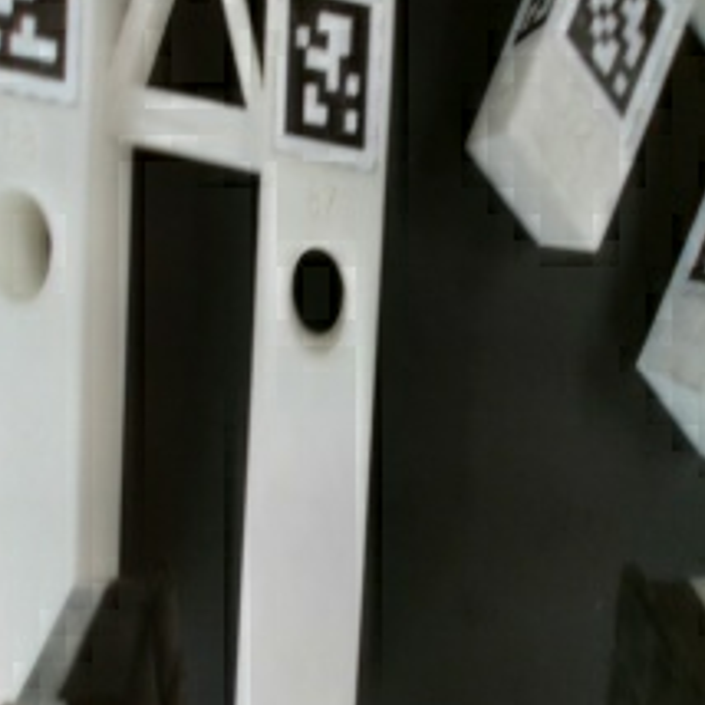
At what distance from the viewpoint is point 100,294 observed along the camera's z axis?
0.437 feet

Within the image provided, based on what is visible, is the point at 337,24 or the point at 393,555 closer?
the point at 337,24

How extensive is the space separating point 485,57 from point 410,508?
3.19 inches

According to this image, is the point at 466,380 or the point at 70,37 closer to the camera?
the point at 70,37

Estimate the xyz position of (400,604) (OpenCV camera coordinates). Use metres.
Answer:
(0.015, 0.044, 0.163)

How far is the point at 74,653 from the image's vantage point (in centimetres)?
7.1

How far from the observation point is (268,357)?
0.127 metres

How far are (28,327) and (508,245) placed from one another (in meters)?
0.130

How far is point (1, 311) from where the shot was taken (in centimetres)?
12.2

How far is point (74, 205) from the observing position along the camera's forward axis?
123 millimetres

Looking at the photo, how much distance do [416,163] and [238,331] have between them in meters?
0.061

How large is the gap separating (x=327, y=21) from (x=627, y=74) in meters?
0.075

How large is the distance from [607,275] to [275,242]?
10.5cm

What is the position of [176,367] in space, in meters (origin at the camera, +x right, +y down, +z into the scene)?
(-0.052, 0.002, 0.155)

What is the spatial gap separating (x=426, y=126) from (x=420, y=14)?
1.9cm

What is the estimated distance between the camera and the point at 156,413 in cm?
15.5

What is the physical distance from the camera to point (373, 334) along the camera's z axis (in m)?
0.128

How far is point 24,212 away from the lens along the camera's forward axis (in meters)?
0.126

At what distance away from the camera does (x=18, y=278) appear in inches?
4.93

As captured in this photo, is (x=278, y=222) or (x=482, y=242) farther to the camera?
(x=482, y=242)

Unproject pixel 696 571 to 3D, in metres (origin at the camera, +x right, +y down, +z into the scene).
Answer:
(0.113, 0.040, 0.169)
